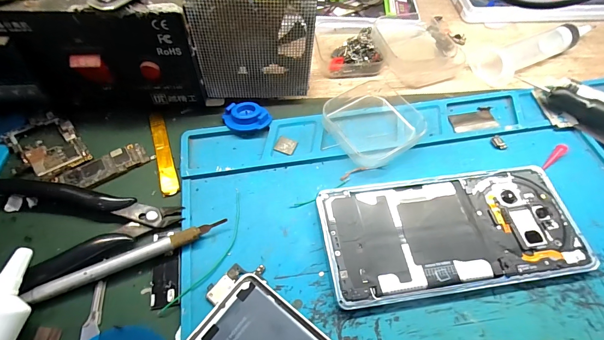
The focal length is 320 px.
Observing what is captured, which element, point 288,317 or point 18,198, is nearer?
point 288,317

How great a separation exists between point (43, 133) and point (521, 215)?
33.4 cm

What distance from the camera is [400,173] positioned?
0.755 ft

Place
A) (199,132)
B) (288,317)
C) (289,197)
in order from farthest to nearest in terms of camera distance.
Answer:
(199,132)
(289,197)
(288,317)

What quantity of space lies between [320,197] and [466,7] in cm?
27.6

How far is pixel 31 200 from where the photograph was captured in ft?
0.67

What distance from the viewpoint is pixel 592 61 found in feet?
1.00

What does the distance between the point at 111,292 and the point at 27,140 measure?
133mm

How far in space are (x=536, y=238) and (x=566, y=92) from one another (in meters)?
0.13

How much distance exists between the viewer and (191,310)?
175 mm

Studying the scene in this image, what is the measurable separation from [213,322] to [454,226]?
0.503ft

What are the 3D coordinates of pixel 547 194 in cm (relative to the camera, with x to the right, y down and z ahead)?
(16.7, 1.7, 21.5)

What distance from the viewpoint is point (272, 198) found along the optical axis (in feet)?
0.70

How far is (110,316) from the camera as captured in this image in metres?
0.17

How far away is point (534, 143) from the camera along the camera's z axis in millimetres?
245

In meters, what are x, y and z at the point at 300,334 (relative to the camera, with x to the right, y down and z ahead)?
(-0.001, 0.087, 0.167)

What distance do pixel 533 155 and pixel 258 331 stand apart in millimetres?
232

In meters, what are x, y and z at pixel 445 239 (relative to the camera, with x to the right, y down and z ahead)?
(0.088, 0.043, 0.194)

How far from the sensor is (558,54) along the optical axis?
1.015 feet

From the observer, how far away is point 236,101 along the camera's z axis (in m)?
0.25

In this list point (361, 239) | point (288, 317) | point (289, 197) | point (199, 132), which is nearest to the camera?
point (288, 317)

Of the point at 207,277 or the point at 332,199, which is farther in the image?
the point at 332,199

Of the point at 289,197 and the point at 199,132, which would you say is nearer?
the point at 289,197
